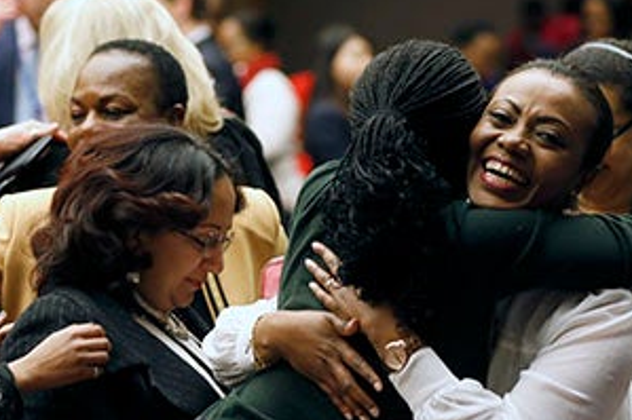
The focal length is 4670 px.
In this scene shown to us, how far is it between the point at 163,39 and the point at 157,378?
2.17 m

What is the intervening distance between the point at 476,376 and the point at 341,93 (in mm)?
13680

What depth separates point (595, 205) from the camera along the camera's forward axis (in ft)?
28.7

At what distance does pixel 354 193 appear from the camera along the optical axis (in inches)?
235

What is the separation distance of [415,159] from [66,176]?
1335 mm

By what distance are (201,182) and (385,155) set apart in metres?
1.18

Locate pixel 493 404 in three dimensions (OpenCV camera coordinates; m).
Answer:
(0.23, 0.25, 5.93)

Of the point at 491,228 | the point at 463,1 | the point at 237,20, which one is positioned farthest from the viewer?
the point at 463,1

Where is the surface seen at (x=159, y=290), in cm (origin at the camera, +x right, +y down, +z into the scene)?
(-24, 12, 715)

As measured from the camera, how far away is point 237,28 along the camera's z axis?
22.0m

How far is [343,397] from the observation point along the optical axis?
6.12 m

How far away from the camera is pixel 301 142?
22.4 meters

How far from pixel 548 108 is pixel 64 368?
96cm

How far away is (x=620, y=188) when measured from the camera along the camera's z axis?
28.6ft

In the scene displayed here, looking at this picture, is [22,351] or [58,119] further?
[58,119]

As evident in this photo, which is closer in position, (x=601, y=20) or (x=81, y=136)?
(x=81, y=136)

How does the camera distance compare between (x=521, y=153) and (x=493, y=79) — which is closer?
(x=521, y=153)

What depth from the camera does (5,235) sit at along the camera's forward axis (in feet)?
26.0

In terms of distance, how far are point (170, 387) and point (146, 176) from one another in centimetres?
32

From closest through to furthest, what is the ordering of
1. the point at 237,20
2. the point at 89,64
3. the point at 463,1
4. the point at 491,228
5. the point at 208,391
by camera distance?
the point at 491,228, the point at 208,391, the point at 89,64, the point at 237,20, the point at 463,1

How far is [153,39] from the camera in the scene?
9078mm

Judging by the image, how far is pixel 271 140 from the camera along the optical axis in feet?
64.5

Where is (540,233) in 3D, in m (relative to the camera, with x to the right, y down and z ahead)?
(0.29, 0.03, 6.02)
